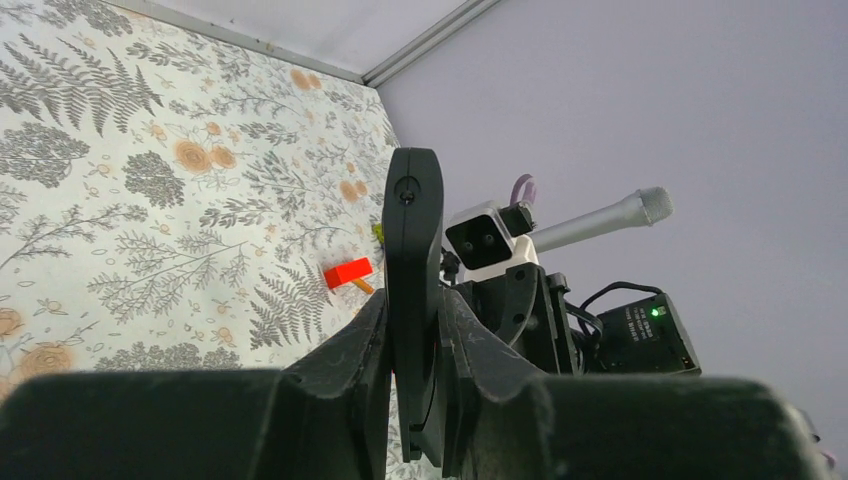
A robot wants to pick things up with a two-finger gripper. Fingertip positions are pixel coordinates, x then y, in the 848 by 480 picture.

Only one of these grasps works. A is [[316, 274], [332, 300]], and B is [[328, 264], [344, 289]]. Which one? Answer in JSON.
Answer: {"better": "B", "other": "misses"}

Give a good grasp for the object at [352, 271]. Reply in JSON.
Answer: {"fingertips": [[339, 259], [351, 288]]}

